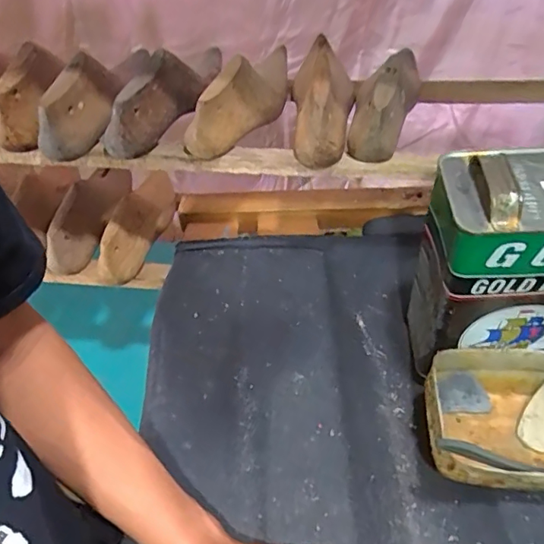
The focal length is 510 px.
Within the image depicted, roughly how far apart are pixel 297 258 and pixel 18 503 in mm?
485

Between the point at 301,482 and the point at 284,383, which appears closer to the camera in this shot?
the point at 301,482

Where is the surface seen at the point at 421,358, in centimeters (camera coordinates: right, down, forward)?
(16.4, 9.5, 56.5)

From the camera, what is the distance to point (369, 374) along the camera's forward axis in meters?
0.63

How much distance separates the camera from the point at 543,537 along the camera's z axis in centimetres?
46.4

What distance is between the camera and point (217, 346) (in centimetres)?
61.3

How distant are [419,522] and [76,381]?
0.36 m

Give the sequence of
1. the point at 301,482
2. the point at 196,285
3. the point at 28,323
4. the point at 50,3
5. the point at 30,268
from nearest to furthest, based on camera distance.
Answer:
the point at 30,268 < the point at 28,323 < the point at 301,482 < the point at 196,285 < the point at 50,3

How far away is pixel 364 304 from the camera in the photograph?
690mm

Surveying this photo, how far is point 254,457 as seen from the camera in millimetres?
526

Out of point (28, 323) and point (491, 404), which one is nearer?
point (28, 323)

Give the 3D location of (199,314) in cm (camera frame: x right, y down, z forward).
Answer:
(-9.2, 5.4, 64.8)

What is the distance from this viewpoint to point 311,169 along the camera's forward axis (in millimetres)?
548

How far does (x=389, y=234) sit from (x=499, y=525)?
1.254ft

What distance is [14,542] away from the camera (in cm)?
26.3

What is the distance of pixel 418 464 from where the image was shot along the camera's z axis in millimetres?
543

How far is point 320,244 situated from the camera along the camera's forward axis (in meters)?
0.72

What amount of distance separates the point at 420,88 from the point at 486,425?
0.40 metres

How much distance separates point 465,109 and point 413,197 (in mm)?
260

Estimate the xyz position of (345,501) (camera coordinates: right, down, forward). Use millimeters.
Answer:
(71, 221, 496)

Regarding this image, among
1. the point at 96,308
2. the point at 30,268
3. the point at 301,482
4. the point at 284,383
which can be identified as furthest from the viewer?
the point at 96,308

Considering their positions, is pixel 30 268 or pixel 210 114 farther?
pixel 210 114

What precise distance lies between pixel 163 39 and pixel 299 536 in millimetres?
766
